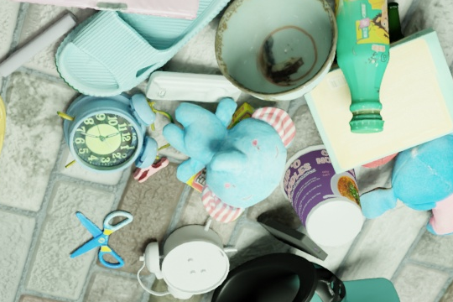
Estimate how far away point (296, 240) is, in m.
1.17
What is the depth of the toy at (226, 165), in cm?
106.9
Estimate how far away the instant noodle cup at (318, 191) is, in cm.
114.5
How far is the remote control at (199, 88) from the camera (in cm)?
106.6
